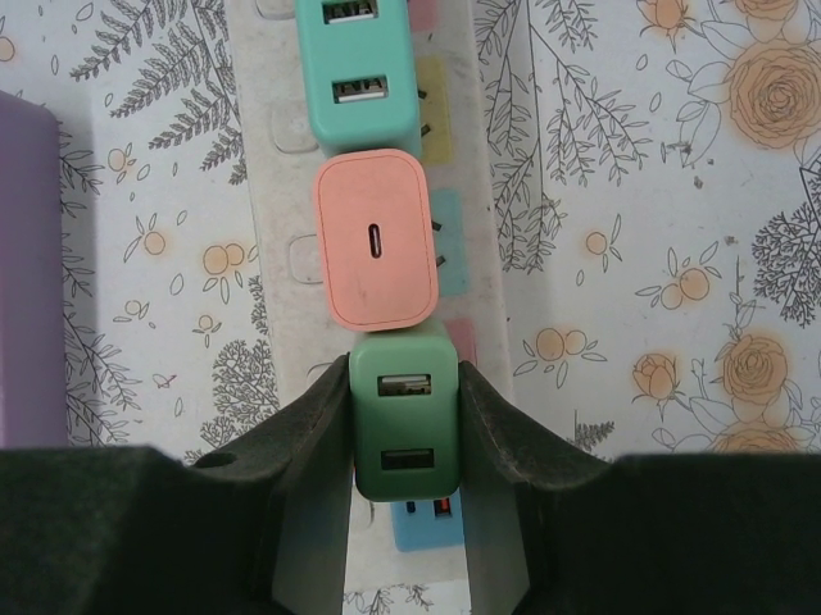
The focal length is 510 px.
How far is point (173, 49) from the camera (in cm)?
18.6
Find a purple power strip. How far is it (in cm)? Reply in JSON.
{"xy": [32, 372], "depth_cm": 17.9}
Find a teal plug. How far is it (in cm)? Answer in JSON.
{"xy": [354, 41], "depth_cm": 11.3}
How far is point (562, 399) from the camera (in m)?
0.199
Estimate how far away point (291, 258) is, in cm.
16.3
